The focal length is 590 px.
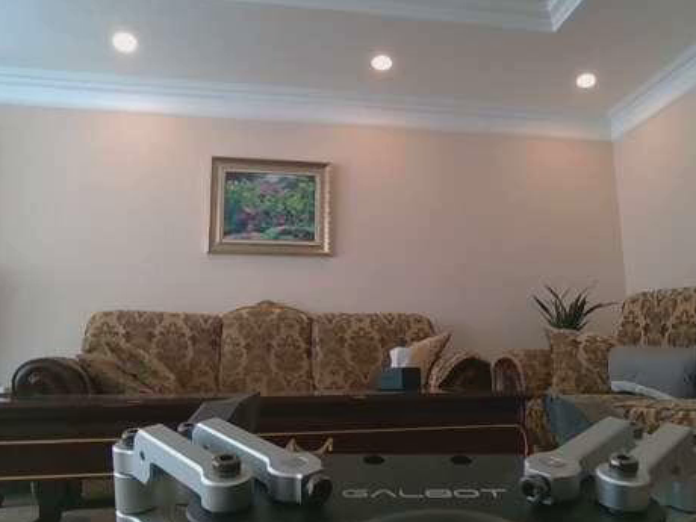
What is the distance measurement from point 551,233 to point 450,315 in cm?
97.8

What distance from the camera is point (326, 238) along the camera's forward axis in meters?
3.87

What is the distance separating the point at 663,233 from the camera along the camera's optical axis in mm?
3791

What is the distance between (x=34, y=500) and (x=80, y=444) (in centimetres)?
149.1

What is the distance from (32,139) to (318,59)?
6.019 ft

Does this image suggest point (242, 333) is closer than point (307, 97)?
Yes

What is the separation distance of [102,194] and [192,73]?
3.143ft

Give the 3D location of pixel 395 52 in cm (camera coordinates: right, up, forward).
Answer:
(29.1, 126.1, 357.0)

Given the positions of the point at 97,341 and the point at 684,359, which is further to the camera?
the point at 97,341

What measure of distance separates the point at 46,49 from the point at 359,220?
2.13 metres

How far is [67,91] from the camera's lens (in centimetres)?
380.3

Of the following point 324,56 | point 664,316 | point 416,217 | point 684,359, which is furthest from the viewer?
point 416,217

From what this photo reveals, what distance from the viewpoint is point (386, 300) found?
3850mm

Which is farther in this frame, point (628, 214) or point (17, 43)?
point (628, 214)

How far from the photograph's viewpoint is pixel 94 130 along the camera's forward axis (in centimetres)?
379.5

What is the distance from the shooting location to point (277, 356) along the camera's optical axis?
3382 mm

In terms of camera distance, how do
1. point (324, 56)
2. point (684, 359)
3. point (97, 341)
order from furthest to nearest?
point (324, 56)
point (97, 341)
point (684, 359)

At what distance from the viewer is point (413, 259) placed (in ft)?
12.92

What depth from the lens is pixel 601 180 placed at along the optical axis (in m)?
4.30

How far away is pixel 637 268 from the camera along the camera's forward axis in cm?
404.1

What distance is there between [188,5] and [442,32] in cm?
139.3

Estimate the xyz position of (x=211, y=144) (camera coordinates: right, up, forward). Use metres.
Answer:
(-0.885, 0.757, 3.895)

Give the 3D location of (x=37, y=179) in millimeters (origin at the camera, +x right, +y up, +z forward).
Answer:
(-1894, 498, 3680)
